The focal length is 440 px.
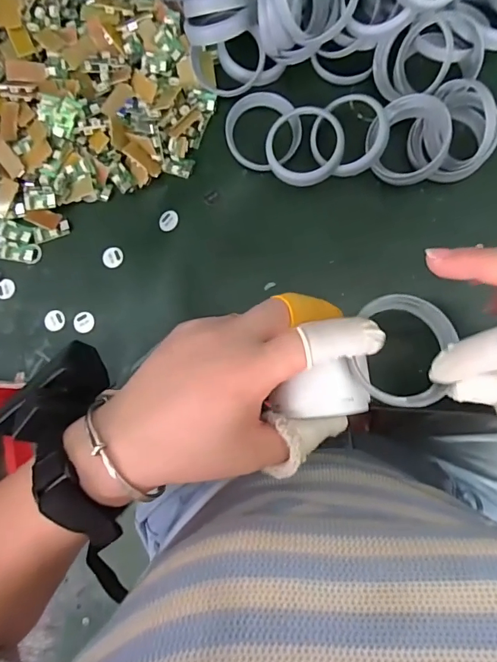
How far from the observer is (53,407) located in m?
0.244

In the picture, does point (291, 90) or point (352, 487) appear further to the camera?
point (291, 90)

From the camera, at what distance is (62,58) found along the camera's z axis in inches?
14.97

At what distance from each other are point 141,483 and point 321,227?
0.243m

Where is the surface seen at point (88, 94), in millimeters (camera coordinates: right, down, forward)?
(-137, -203, 378)

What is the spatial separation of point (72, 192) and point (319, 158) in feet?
0.678

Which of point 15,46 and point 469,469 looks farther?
point 469,469

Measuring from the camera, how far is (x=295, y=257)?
0.367 metres

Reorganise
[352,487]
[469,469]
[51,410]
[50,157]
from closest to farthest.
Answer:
[51,410]
[352,487]
[50,157]
[469,469]

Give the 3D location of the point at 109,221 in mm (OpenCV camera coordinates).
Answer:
(-117, -92, 372)

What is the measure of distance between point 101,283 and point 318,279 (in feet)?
0.591

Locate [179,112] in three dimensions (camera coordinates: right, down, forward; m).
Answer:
(-0.057, -0.178, 0.360)

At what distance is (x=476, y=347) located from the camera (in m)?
0.210

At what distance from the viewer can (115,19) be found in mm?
380

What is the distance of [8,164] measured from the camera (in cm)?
37.5

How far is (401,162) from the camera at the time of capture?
0.350 m

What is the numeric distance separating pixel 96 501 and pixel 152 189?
0.825ft

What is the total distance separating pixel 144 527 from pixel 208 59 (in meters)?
0.490

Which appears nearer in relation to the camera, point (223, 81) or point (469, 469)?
point (223, 81)

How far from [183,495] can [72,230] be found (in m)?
0.301

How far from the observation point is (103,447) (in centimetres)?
22.1

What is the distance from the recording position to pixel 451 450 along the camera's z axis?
461 mm

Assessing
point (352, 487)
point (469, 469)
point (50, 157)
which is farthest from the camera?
point (469, 469)
